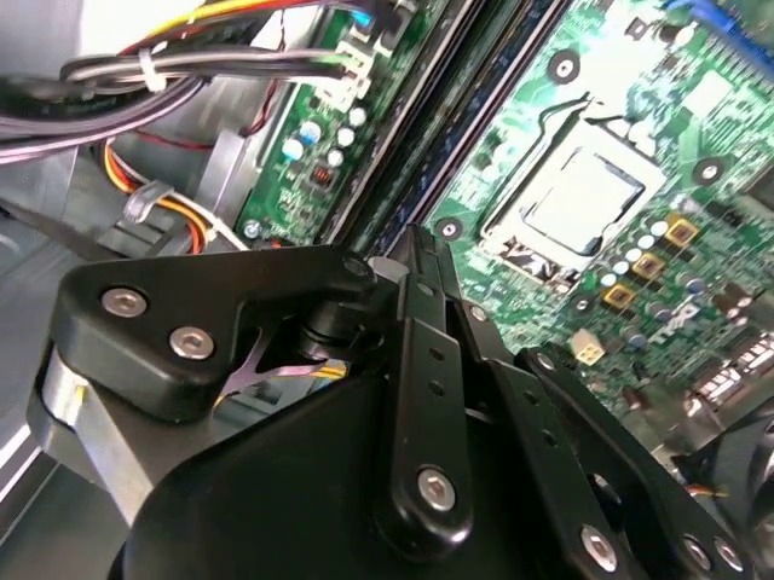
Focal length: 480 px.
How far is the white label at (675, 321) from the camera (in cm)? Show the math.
Actual span ≈ 2.6 cm
Edge pixels: (653, 342), (695, 304)
Span in pixels = √((695 - 653)² + (342 - 304)²) = 57 px
Distance from the camera = focal length × actual span / span in pixels = 480 × 2.6 / 57 = 21.9 cm
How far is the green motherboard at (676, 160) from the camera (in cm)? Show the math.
Actual span ≈ 13.6 cm
Edge pixels: (551, 341), (746, 59)
Span in pixels = √((746 - 551)² + (341 - 59)²) = 343 px
Distance from the camera = focal length × actual span / span in pixels = 480 × 13.6 / 343 = 19.0 cm
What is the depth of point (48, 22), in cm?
18.5
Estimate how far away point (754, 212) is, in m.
0.199
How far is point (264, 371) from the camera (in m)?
0.105
